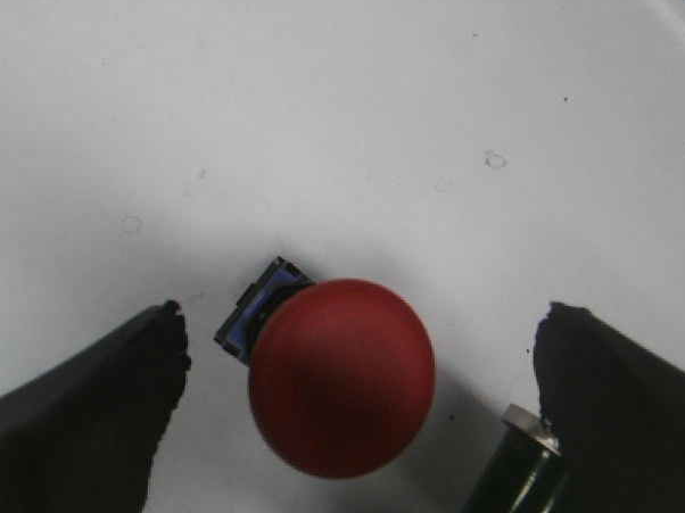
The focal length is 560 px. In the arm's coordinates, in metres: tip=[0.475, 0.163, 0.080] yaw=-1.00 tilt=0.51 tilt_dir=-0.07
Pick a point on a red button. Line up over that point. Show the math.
Red button: at (343, 364)
Where the gripper would land: (363, 376)
Error right in the image ≈ -0.006 m
Error up in the image ≈ 0.002 m
Image right, in the arm's axes = (cos(yaw), sin(yaw)) = (cos(-1.00), sin(-1.00)) = (0.540, -0.841)
Image up, in the arm's axes = (-sin(yaw), cos(yaw)) = (0.841, 0.540)
Move = error right × image right + error up × image up = -0.006 × (0.540, -0.841) + 0.002 × (0.841, 0.540) = (-0.002, 0.006) m
Goal = tip + move = (0.475, 0.163) + (-0.002, 0.006) = (0.473, 0.169) m
Distance to move = √((-0.002)² + 0.006²) = 0.006 m
Lined up already (within 0.02 m)? 0.006 < 0.02, so yes
